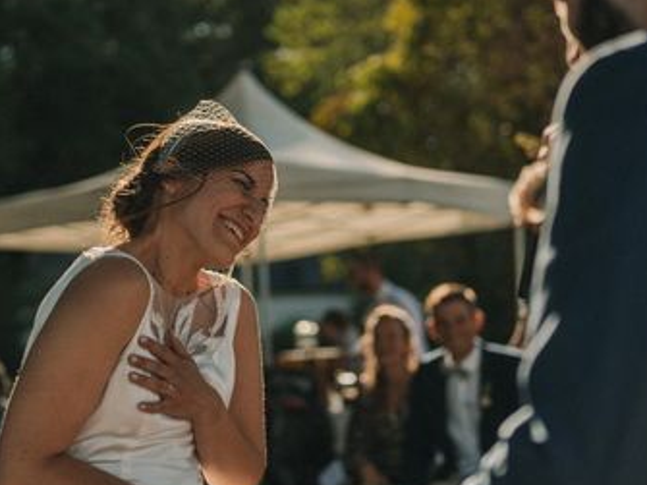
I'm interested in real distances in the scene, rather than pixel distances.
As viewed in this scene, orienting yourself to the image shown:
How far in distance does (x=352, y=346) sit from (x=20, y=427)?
1382 cm

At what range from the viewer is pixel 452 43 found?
3340cm

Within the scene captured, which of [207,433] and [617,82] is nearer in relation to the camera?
[617,82]

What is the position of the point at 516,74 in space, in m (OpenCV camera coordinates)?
(3.25, -2.83, 31.92)

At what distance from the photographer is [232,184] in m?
3.54

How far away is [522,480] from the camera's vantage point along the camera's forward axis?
1979mm

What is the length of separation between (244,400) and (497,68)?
94.2 feet

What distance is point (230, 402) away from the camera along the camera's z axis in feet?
11.9

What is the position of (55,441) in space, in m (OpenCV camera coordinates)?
(-0.46, 0.34, 3.24)

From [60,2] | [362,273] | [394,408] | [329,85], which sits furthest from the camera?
[329,85]

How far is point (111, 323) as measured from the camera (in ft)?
10.8

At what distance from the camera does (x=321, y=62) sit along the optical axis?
5684 centimetres

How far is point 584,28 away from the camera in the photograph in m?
2.24

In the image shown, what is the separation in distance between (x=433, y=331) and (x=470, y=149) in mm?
23370

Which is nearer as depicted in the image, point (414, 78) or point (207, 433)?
point (207, 433)

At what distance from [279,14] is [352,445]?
47831mm

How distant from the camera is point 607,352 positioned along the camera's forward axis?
6.37 feet

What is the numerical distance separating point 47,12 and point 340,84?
13.4m

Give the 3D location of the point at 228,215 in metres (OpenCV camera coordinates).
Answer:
(-0.18, -0.05, 3.53)

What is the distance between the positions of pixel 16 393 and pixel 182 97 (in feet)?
133

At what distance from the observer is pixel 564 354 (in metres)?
1.97

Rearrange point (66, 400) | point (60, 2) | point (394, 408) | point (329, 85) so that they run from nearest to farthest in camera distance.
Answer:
point (66, 400) → point (394, 408) → point (60, 2) → point (329, 85)

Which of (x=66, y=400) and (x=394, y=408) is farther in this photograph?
(x=394, y=408)
